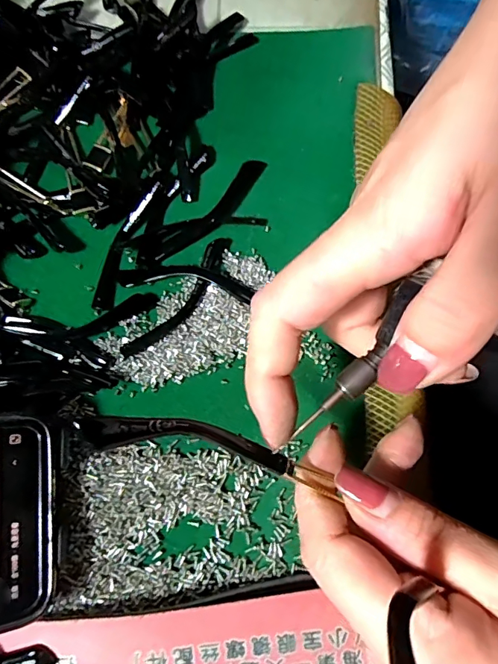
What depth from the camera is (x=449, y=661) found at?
0.120 meters

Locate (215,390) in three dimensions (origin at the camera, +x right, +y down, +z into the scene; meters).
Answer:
(-0.016, 0.027, 0.209)

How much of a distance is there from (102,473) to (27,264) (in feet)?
0.364

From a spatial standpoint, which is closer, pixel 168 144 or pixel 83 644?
pixel 83 644

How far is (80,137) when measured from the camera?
0.244m

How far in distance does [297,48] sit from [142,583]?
0.282 meters

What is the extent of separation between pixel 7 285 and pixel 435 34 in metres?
0.367

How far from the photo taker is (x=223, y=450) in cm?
20.5

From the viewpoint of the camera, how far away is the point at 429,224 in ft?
0.381

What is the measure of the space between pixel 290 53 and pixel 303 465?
8.79 inches

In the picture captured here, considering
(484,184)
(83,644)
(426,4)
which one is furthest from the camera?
(426,4)

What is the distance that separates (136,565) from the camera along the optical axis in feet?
0.637

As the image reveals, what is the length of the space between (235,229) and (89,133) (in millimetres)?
99

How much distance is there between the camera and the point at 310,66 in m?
0.250

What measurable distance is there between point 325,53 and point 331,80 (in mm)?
17

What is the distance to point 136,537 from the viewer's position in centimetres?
19.7

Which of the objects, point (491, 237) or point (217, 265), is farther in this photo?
point (217, 265)

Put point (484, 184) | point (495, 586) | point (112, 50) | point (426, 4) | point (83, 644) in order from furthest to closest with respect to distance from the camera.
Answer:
point (426, 4)
point (112, 50)
point (83, 644)
point (495, 586)
point (484, 184)

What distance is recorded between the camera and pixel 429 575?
143 mm

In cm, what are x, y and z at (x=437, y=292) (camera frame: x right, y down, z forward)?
(5.0, -1.1, 12.1)

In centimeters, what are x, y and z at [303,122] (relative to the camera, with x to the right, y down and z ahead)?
(3.0, -11.3, 24.3)

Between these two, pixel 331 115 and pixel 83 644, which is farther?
pixel 331 115

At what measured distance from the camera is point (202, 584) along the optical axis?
0.629 ft
